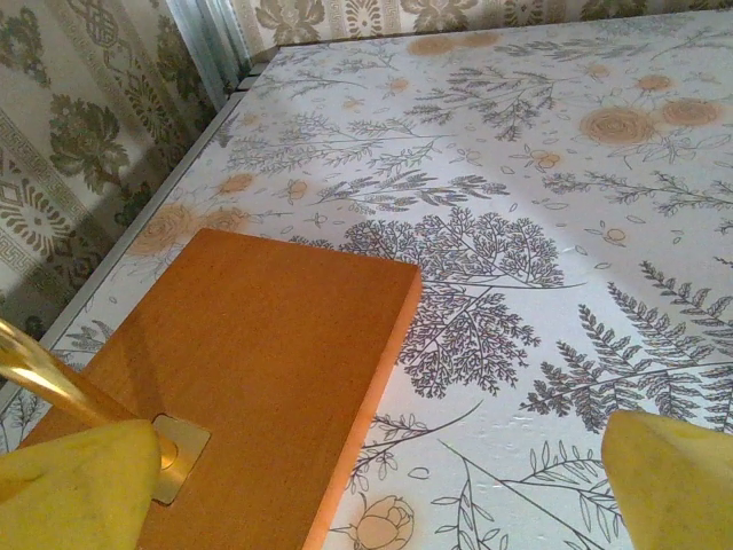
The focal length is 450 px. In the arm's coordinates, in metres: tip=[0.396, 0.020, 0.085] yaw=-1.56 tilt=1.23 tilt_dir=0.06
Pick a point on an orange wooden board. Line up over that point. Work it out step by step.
Orange wooden board: at (252, 378)
Where the gripper would land: (410, 528)
Offset right in the picture ≈ -0.054 m
Offset up in the picture ≈ 0.048 m
Picture right, in the arm's axes = (cos(yaw), sin(yaw)) = (cos(-1.56), sin(-1.56)) = (0.011, -1.000)
Picture up, in the arm's axes = (-sin(yaw), cos(yaw)) = (1.000, 0.011)
Move = offset right * picture right + offset up * picture up = -0.054 * (0.011, -1.000) + 0.048 * (1.000, 0.011) = (0.047, 0.055) m
New position = tip + move = (0.396, 0.020) + (0.047, 0.055) = (0.443, 0.075) m
Distance to move = sqrt(0.047^2 + 0.055^2) = 0.072 m
Lined up before moving (within 0.02 m)? 0.072 >= 0.02, so no
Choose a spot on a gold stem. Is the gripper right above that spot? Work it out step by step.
Gold stem: at (46, 384)
Where the gripper would land: (410, 528)
Offset right in the picture ≈ -0.082 m
Offset up in the picture ≈ 0.016 m
Picture right, in the arm's axes = (cos(yaw), sin(yaw)) = (cos(-1.56), sin(-1.56)) = (0.011, -1.000)
Picture up, in the arm's axes = (-sin(yaw), cos(yaw)) = (1.000, 0.011)
Move = offset right * picture right + offset up * picture up = -0.082 * (0.011, -1.000) + 0.016 * (1.000, 0.011) = (0.015, 0.082) m
New position = tip + move = (0.396, 0.020) + (0.015, 0.082) = (0.411, 0.102) m
Distance to move = sqrt(0.015^2 + 0.082^2) = 0.083 m
Lined up (within 0.02 m)? 0.083 >= 0.02, so no
